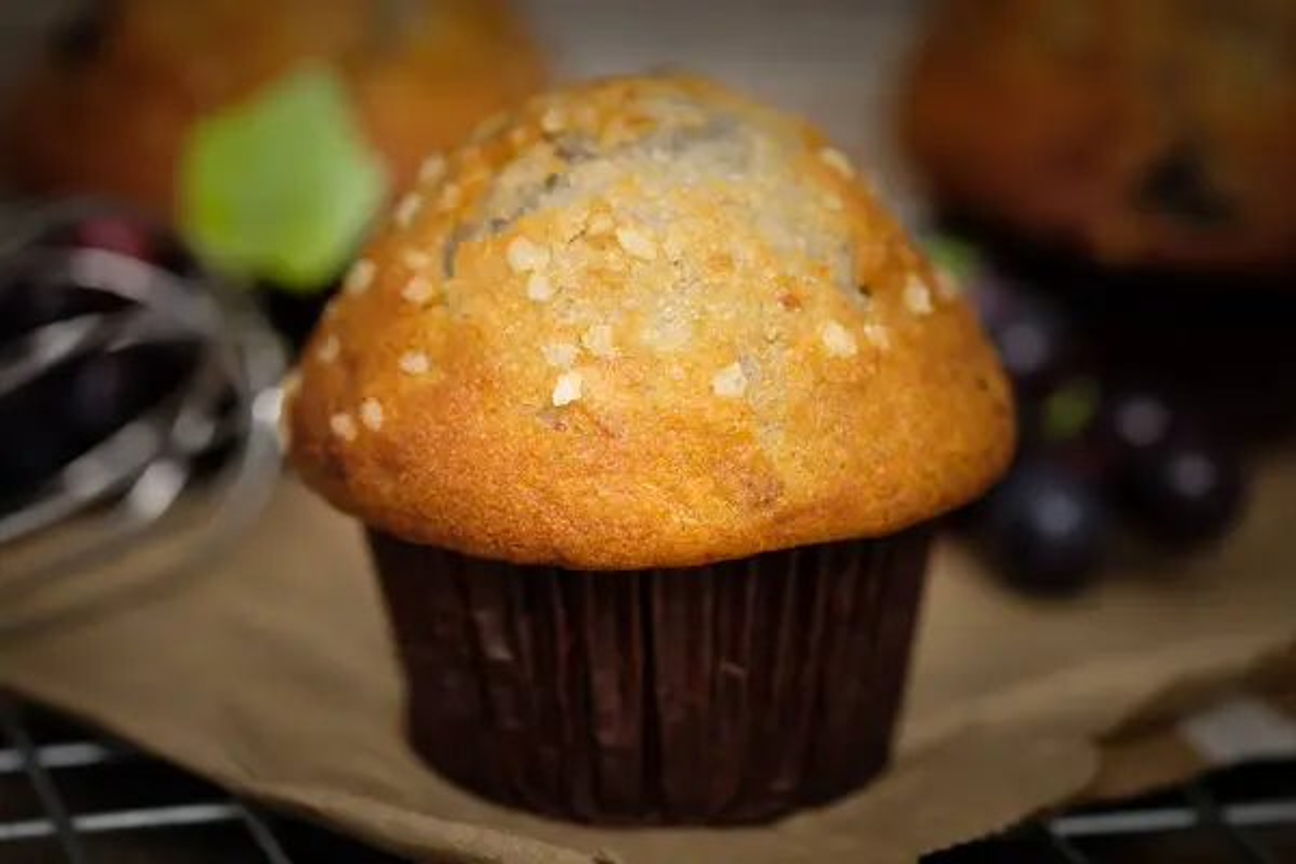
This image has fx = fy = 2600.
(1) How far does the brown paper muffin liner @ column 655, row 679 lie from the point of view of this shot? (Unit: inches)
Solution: Close to 10.4 inches.
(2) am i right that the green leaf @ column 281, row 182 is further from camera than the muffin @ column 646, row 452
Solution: yes
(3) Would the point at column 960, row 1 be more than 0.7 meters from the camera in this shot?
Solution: no
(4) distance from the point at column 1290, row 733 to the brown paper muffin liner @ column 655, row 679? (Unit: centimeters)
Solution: It comes to 7.5 centimeters.
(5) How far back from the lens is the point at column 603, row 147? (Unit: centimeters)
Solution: The depth is 26.8 centimeters.
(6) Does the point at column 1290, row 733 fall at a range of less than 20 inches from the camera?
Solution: yes
